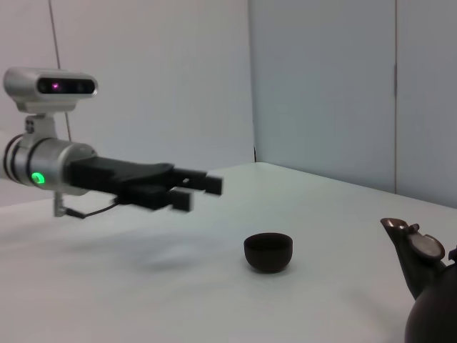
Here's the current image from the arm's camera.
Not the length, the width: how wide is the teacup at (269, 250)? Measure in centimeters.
It measures about 4.9 cm.
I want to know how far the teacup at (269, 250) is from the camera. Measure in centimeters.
45.8 cm.
